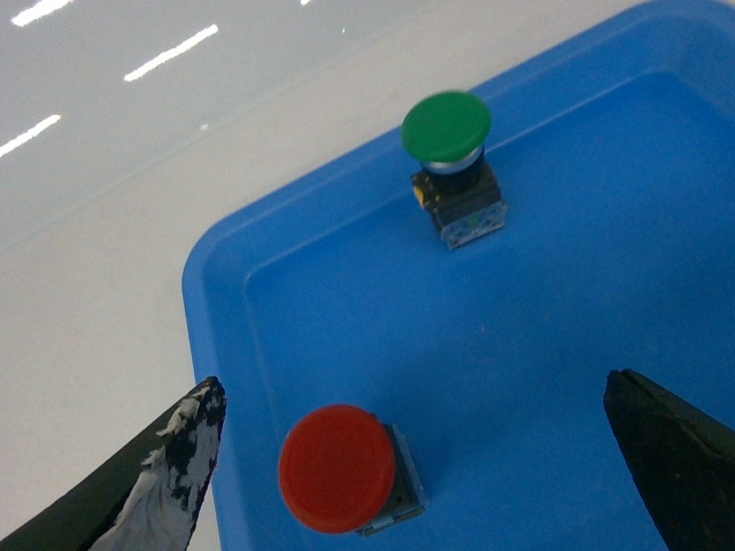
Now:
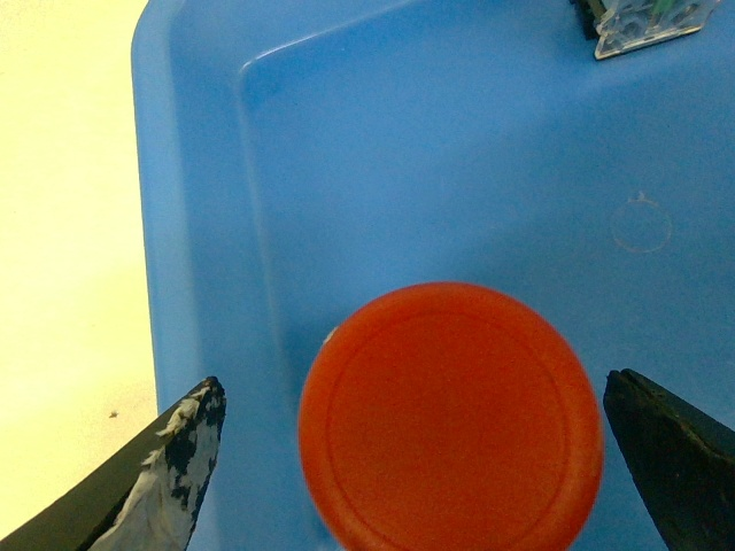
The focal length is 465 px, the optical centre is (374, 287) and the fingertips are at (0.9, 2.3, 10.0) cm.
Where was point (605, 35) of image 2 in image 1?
[448, 239]
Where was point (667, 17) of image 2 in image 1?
[480, 224]
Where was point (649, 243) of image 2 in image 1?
[491, 355]
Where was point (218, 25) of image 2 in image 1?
[231, 256]
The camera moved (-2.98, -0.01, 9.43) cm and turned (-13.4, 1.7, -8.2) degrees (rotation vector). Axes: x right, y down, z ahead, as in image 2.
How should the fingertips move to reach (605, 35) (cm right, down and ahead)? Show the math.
Same point in image 1: (448, 239)
Lens distortion: small
Corrected for the turn = (448, 239) rotated by (13.4, -1.7, 8.2) degrees = (452, 136)
Shift in x = 452 − 605 = -153 px
Pixels from centre = 452 − 374 = 78 px
Depth = (focal length × move right − pixels from centre × move ahead) / shift = (465 × (-2.98) − 78 × 9.43) / (-153) = (-1385.7 − 735.54) / (-153) = -2121.24 / (-153) = 13.9 cm
Right of the camera ≈ 7.1 cm
Down from the camera ≈ -7.7 cm
From the fingertips = (right, down, depth) − fingertips = (7.1, -7.7, 13.9) − (0.9, 2.3, 10.0) = (6.2, -10.0, 3.9) cm
Would closing now pinch that exact spot? no
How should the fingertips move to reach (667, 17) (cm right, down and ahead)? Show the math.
Same point in image 1: (480, 224)
Lens distortion: small
Corrected for the turn = (480, 224) rotated by (13.4, -1.7, 8.2) degrees = (488, 125)
Shift in x = 488 − 667 = -179 px
Pixels from centre = 488 − 374 = 114 px
Depth = (focal length × move right − pixels from centre × move ahead) / shift = (465 × (-2.98) − 114 × 9.43) / (-179) = (-1385.7 − 1075.02) / (-179) = -2460.72 / (-179) = 13.7 cm
Right of the camera ≈ 8.8 cm
Down from the camera ≈ -8.1 cm
From the fingertips = (right, down, depth) − fingertips = (8.8, -8.1, 13.7) − (0.9, 2.3, 10.0) = (7.9, -10.4, 3.7) cm
Would closing now pinch that exact spot? no
